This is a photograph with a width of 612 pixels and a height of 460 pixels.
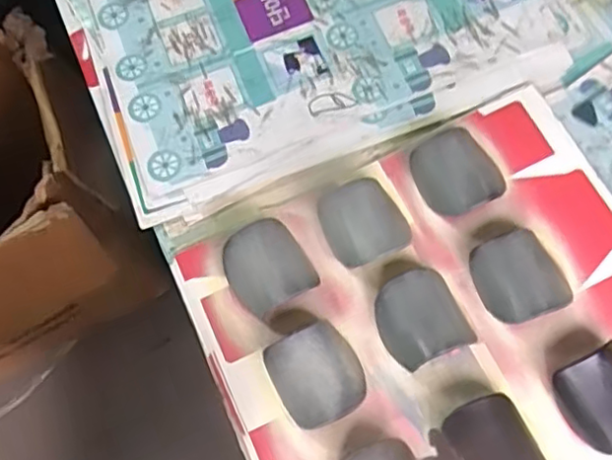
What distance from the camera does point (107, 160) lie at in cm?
120.8

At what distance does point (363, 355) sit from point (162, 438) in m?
1.016

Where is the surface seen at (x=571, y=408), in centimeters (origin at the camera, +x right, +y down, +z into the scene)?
(25.5, 17.1, 61.5)

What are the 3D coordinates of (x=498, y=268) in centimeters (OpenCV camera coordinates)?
(19.9, 3.9, 66.4)

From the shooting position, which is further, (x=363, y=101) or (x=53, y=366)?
(x=53, y=366)

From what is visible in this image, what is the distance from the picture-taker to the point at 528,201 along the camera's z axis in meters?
0.714

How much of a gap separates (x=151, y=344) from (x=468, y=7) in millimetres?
1068

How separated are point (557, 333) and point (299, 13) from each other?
0.511m

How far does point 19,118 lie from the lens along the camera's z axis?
48.26 inches

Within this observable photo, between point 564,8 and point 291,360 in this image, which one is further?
point 564,8

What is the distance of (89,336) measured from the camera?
4.976ft

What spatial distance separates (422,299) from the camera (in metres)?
0.651

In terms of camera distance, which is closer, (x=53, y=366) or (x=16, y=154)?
(x=16, y=154)

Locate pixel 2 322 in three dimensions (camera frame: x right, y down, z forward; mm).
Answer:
(-500, 152, 1079)

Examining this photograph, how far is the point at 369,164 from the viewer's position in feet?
2.477

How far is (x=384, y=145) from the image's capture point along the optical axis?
764 millimetres

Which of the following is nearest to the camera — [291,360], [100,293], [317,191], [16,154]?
[291,360]

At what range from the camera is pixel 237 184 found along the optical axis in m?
0.757

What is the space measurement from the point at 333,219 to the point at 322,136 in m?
0.127

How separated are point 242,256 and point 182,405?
0.966 metres

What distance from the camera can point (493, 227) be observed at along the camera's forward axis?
711 millimetres

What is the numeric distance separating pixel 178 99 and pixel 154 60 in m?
0.068

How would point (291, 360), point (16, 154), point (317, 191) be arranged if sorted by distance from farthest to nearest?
point (16, 154) → point (317, 191) → point (291, 360)
